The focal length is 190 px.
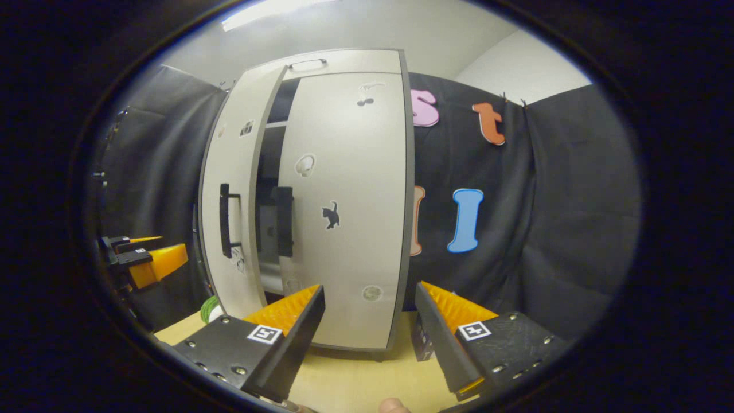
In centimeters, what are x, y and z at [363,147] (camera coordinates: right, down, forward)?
(-1.0, -14.2, 34.9)

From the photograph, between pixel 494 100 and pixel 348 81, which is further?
pixel 494 100

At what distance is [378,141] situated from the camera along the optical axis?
34.7 centimetres

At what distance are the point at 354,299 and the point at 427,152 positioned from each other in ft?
2.20

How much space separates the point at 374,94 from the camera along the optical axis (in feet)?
1.12

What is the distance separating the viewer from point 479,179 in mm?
705

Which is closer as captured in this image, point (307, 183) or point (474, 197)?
point (307, 183)

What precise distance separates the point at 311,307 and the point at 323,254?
268 mm

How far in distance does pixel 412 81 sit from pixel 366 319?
1.11 metres

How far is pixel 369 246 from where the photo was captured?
359 mm

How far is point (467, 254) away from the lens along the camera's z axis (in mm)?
739

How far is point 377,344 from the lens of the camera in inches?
14.85

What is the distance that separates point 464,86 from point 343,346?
1.36m

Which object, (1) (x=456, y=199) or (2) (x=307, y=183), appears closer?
(2) (x=307, y=183)

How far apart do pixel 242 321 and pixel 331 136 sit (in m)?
0.38

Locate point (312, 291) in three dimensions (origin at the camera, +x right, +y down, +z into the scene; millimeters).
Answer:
(-47, 76, 134)

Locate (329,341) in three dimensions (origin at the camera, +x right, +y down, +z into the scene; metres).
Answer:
(-0.113, 0.424, 0.389)

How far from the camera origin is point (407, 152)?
34.5cm

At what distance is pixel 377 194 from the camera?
0.35m

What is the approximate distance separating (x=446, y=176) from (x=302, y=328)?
77.1 cm

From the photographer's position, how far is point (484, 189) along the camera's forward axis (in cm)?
70.6
